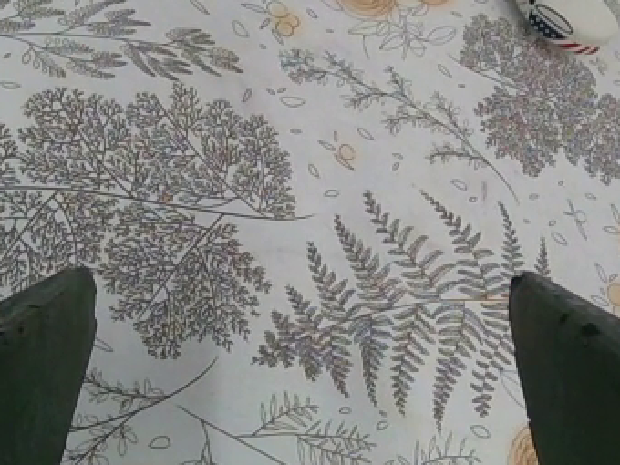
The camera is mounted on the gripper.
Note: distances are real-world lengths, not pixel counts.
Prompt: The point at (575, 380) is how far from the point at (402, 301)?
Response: 18.5 centimeters

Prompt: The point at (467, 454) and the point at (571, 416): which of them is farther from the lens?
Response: the point at (467, 454)

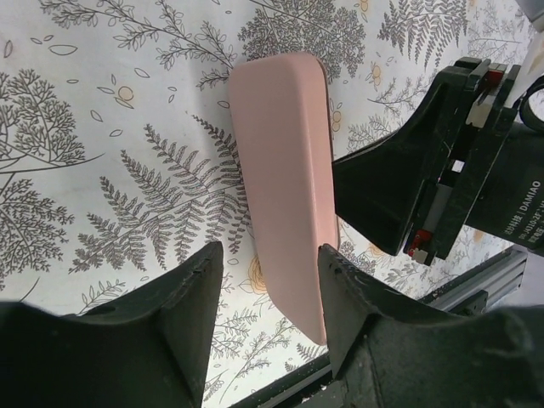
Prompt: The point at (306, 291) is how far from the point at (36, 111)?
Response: 16.3 centimeters

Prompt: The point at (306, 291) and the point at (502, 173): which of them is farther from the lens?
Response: the point at (306, 291)

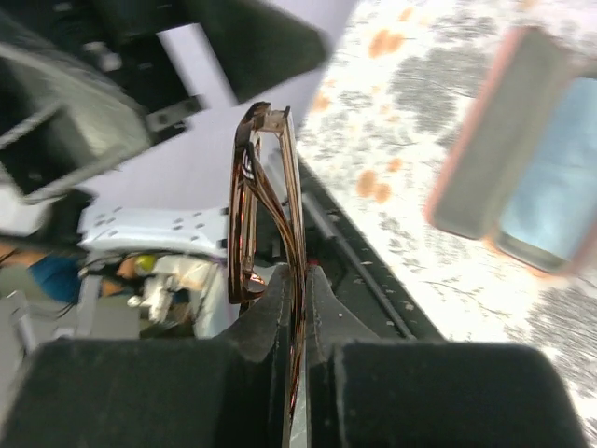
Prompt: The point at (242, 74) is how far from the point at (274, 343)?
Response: 16.1 centimeters

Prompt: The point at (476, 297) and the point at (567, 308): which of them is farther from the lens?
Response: the point at (476, 297)

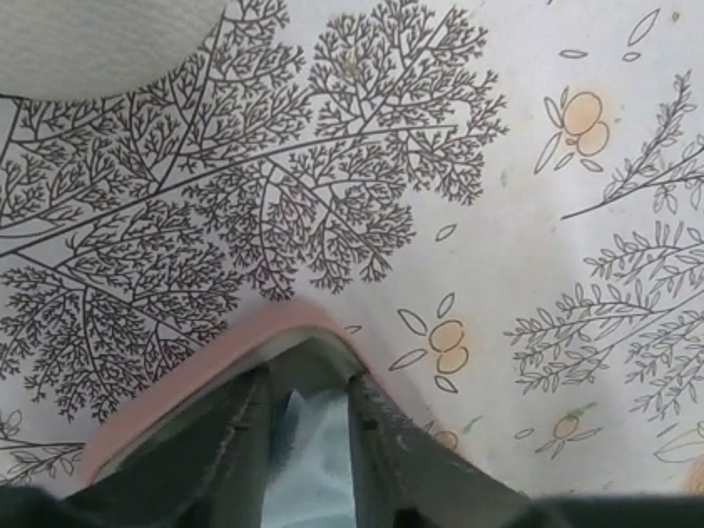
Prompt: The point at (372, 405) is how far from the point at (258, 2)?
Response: 7.6 centimeters

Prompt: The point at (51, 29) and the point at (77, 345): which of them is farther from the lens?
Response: the point at (77, 345)

